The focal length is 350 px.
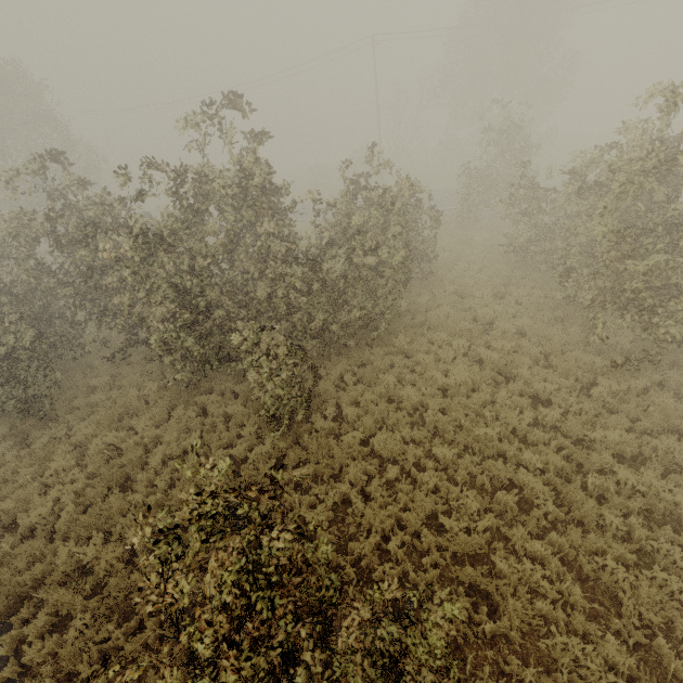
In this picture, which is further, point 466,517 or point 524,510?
point 524,510

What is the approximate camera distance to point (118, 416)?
36.4ft

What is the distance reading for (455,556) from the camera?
644cm

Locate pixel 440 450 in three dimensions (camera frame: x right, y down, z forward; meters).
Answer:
(2.23, 2.44, 7.76)

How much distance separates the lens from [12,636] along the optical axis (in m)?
6.31

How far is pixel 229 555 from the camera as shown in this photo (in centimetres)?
347

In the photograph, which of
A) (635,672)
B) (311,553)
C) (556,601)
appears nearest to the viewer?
(311,553)

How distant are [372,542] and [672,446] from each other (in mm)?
6327

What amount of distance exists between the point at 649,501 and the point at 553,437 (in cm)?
200

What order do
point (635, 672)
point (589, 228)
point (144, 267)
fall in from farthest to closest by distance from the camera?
point (589, 228)
point (144, 267)
point (635, 672)

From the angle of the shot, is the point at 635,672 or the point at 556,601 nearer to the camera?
the point at 635,672

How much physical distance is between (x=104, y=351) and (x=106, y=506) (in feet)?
27.5

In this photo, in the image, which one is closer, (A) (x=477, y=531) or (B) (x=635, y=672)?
(B) (x=635, y=672)

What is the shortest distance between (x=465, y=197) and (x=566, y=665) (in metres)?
20.1

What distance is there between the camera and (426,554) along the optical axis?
6550 millimetres

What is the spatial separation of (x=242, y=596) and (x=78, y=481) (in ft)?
27.8

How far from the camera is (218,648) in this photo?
3134 millimetres

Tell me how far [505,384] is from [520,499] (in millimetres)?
3604

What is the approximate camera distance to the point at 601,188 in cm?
952

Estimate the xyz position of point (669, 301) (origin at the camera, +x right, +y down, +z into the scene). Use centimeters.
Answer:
(728, -88, 769)

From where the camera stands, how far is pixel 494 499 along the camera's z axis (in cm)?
702

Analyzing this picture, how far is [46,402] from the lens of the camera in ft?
36.3
